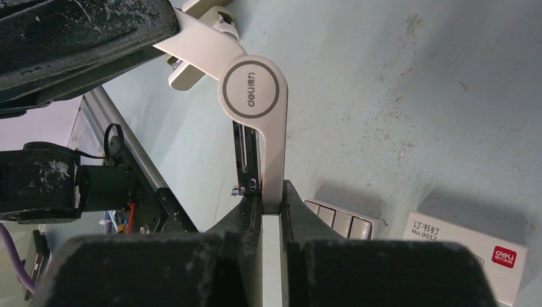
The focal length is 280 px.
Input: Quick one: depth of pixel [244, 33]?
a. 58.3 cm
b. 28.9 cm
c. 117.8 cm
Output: b.
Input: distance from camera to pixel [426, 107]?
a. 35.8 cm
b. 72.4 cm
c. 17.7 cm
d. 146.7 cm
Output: c.
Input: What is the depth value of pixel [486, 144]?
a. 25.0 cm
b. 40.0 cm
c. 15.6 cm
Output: c.
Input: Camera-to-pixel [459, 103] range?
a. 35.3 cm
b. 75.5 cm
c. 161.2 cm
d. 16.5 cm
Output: d.
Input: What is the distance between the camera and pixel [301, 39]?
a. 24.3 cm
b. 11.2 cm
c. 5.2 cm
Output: a.
